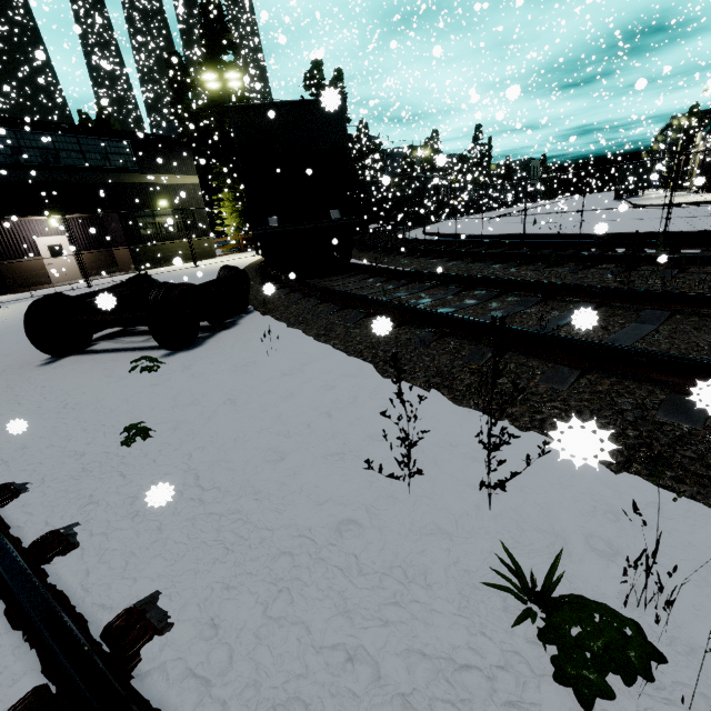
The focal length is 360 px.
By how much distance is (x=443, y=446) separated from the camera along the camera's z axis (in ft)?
8.16

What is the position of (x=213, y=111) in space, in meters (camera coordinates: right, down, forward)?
(-10.81, -18.62, 27.14)

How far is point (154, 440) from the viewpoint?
2984mm

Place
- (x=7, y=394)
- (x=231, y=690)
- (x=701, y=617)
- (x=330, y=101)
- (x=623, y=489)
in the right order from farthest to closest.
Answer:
(x=7, y=394)
(x=330, y=101)
(x=623, y=489)
(x=701, y=617)
(x=231, y=690)

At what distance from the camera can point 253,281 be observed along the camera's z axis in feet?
36.4

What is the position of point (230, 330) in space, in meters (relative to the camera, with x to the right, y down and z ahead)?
(-2.16, -0.43, 6.14)

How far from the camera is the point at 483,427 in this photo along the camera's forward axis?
2.64 m

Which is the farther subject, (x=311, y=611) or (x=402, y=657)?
(x=311, y=611)

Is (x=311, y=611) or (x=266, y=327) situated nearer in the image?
(x=311, y=611)

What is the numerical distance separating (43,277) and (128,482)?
2424cm

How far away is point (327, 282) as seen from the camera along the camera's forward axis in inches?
361

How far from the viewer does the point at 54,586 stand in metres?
1.62

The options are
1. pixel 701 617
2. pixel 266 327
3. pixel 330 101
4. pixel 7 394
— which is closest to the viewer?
pixel 701 617

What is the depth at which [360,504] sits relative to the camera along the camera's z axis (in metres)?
2.05

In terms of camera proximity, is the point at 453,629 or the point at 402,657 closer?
the point at 402,657

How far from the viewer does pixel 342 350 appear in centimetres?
453

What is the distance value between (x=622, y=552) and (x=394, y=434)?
1432 millimetres

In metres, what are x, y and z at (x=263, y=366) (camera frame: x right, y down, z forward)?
(-1.12, 0.13, 4.34)

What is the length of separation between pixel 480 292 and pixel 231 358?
167 inches

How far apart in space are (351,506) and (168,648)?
39.8 inches

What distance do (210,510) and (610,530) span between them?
84.0 inches

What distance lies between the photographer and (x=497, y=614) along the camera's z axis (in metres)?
1.42

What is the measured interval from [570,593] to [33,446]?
12.4 ft
